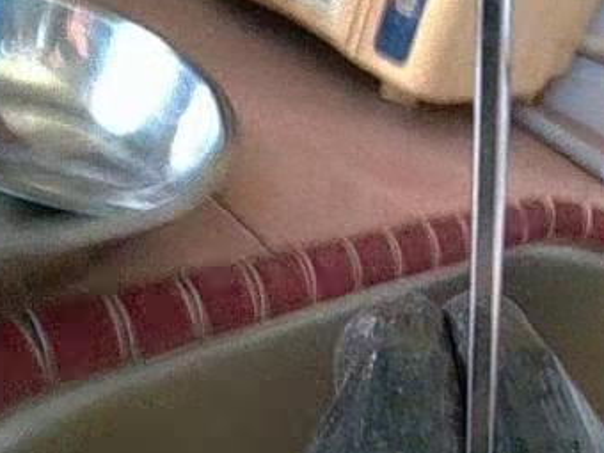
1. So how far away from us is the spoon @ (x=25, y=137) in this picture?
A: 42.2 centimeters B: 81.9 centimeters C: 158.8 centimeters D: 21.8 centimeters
D
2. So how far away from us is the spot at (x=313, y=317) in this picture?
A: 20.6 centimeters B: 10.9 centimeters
A
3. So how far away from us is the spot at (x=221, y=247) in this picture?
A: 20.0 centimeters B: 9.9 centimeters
A
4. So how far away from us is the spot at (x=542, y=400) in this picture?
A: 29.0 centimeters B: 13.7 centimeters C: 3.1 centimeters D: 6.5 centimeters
D
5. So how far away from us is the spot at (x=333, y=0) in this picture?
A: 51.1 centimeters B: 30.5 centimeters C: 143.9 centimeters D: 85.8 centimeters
B
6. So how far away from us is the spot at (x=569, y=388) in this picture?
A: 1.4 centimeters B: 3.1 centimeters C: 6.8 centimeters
C
